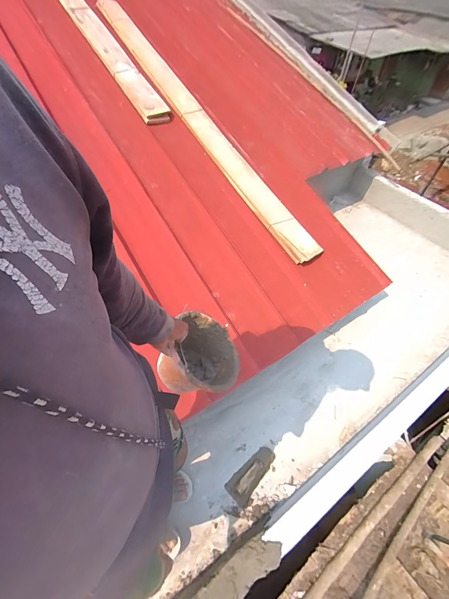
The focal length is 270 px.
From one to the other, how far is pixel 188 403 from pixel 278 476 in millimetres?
514

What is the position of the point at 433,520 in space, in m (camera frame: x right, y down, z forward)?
(1.126, 1.190, 1.480)

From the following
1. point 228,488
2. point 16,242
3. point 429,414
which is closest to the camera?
point 16,242

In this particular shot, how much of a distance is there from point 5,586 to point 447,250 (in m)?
2.913

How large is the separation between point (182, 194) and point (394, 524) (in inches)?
83.13

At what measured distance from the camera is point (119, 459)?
24.0 cm

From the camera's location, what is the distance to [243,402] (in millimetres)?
1346

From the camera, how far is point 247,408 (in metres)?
1.333

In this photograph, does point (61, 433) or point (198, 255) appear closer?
point (61, 433)

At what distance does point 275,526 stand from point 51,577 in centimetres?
94.7

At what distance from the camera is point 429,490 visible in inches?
59.86

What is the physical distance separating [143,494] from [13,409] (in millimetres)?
215

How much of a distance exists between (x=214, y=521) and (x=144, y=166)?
6.106 ft

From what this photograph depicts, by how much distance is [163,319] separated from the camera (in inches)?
23.75

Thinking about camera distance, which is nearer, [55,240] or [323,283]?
[55,240]

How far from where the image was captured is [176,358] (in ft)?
2.456

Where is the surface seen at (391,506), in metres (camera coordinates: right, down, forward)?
(0.900, 1.113, 1.477)

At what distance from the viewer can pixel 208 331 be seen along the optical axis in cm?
93.6

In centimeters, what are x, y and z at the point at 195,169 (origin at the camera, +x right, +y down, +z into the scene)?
(-17.6, -79.0, 166.3)

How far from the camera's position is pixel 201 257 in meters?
1.490

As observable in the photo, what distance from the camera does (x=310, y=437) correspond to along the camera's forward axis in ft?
4.243

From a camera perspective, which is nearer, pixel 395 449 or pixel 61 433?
pixel 61 433

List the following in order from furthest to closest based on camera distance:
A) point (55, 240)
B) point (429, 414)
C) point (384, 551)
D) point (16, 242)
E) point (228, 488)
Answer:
point (429, 414)
point (384, 551)
point (228, 488)
point (55, 240)
point (16, 242)
